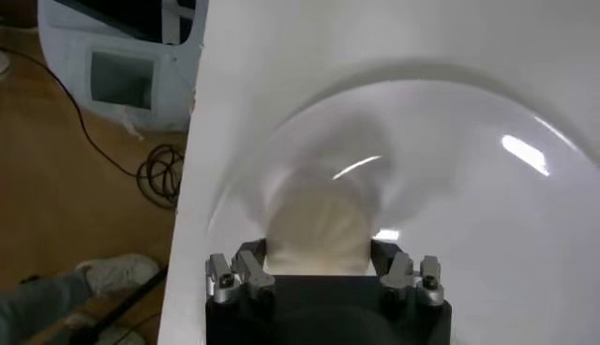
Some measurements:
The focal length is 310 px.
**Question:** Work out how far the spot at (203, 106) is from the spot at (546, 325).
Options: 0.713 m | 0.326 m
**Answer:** 0.326 m

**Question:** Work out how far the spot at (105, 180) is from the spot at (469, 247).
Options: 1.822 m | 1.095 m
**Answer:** 1.095 m

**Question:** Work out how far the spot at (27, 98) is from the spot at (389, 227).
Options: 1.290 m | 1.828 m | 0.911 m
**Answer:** 1.290 m

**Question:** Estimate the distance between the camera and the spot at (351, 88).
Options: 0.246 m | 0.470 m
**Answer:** 0.246 m

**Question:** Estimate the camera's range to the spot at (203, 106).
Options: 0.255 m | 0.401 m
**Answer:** 0.255 m

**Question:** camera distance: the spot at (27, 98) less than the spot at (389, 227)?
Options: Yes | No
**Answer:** No

